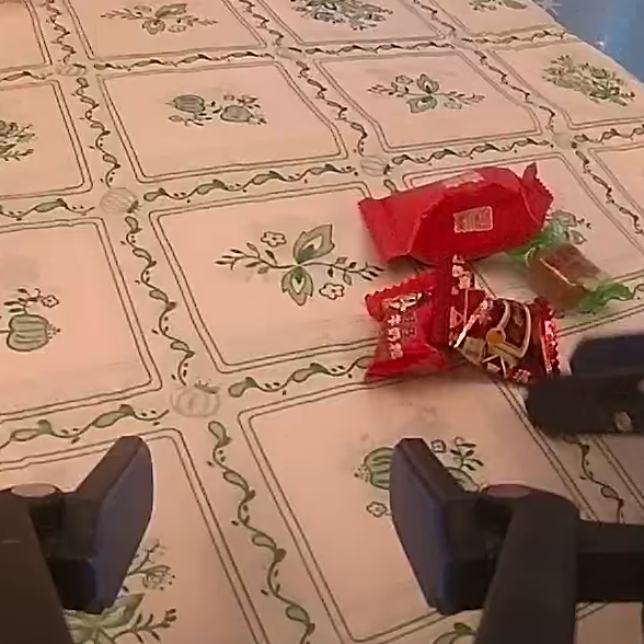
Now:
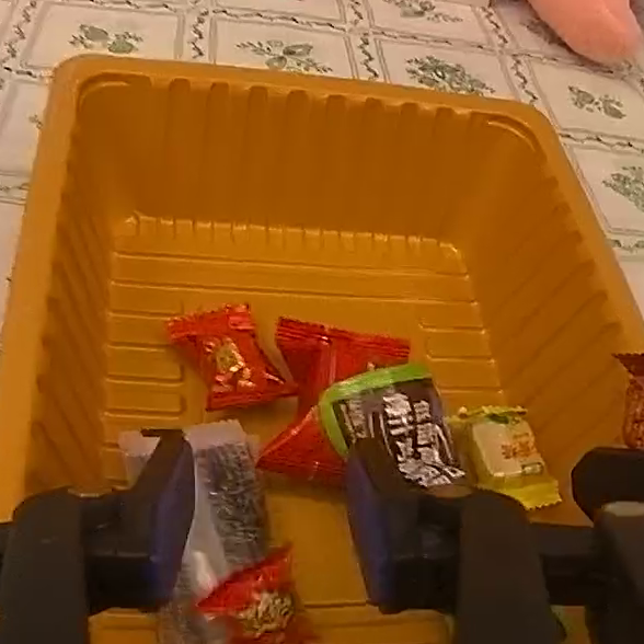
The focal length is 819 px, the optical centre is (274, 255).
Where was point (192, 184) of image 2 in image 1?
out of view
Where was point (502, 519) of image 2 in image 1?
on the gripper
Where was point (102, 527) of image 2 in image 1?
on the gripper
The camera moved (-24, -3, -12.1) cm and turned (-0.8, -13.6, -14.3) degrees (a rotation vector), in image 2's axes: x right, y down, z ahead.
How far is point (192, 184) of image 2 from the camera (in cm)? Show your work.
Match in image 1: out of view, so can't triangulate
Estimated depth ≈ 34.6 cm
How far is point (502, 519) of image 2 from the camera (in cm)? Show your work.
Match in image 1: it moves with the camera, so can't triangulate
Estimated depth ≈ 9.4 cm
